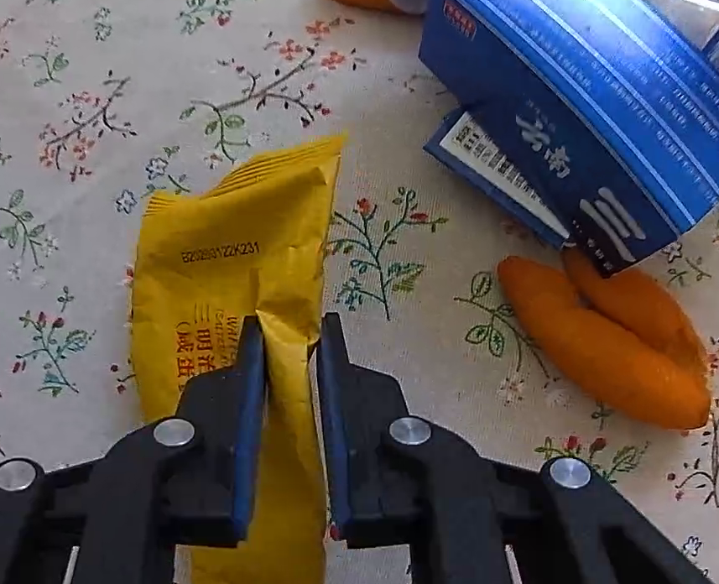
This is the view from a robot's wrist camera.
Say the depth of point (668, 305). In inches, please. Round it. Digits only.
6
Now find how far point (254, 573) is from point (105, 449). In inches, please. Round it. Digits only.
3
camera to point (116, 393) distance pls
In inches, please. Round it. Digits only.
7
Give the depth of point (254, 573) relative to the camera. In inches, please. Round it. Digits only.
5
